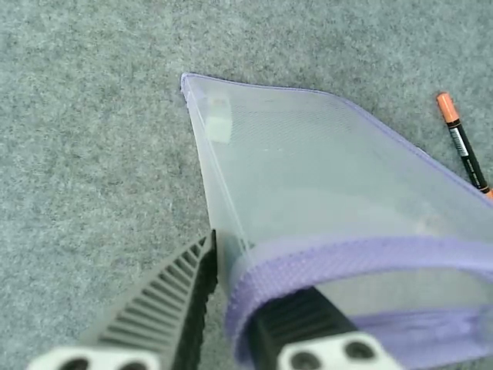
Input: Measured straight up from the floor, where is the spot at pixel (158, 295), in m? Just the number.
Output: 0.177
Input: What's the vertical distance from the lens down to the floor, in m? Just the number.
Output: 0.274
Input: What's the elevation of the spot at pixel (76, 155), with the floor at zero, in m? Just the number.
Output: 0.000
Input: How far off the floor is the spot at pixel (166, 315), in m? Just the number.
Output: 0.185
